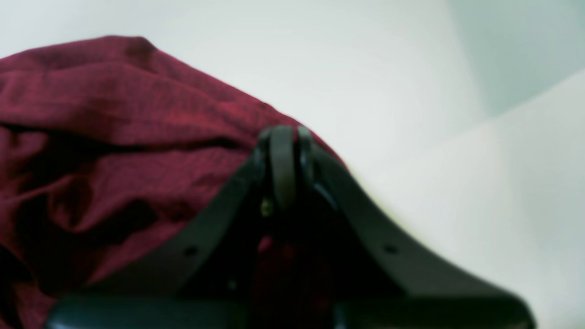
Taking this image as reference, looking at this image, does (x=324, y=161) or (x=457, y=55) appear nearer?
(x=324, y=161)

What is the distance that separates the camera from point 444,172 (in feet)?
0.375

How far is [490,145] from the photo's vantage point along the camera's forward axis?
117 mm

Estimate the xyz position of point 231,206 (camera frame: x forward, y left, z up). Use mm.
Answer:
(74, 18, -12)

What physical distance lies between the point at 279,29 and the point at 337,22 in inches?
1.26

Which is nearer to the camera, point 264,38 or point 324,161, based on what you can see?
point 324,161

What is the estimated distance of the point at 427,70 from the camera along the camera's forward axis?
12.8 centimetres

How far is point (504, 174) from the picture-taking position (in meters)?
0.114

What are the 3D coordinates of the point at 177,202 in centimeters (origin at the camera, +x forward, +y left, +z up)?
(12.1, 5.6, -1.8)

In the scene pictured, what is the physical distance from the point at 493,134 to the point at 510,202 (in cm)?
3.2

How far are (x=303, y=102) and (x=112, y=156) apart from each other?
0.105m

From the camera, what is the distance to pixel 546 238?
0.108 metres

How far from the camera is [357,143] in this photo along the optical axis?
11.8cm

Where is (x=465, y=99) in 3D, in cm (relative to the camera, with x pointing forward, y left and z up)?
(12.3, -8.5, 3.2)

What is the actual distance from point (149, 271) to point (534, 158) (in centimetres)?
15.9

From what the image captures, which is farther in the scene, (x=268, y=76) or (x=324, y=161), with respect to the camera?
(x=268, y=76)

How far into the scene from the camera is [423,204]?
11.1 cm

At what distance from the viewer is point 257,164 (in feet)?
0.294

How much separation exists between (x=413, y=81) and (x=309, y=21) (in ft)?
0.210

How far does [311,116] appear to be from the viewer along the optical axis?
12.2 centimetres

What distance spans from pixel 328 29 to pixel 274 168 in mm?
90
